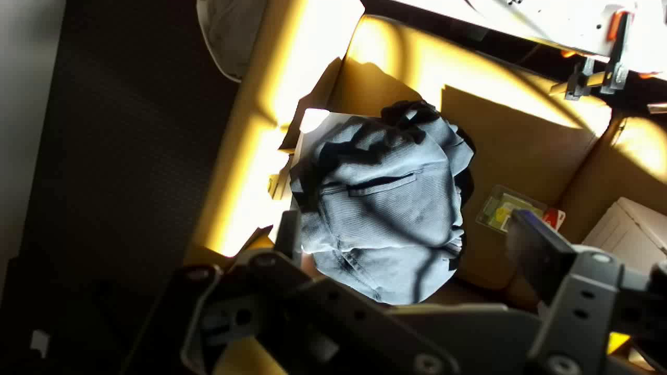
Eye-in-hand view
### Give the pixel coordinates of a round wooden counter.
can't see any round wooden counter

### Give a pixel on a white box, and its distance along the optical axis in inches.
<625, 229>, 27.1 inches

